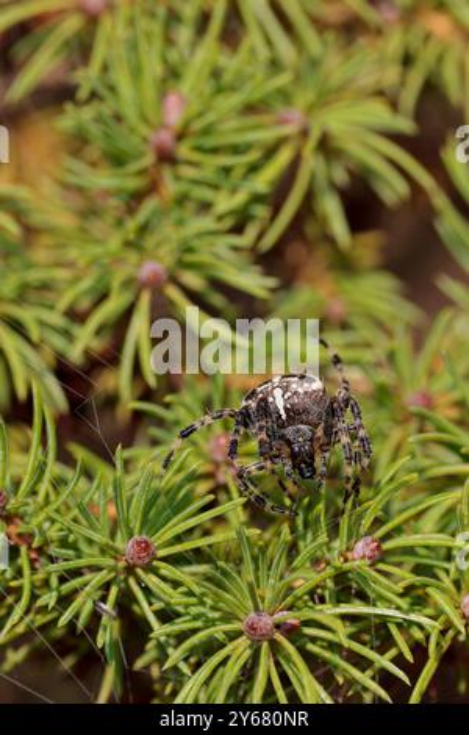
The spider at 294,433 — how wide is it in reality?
2.2 cm

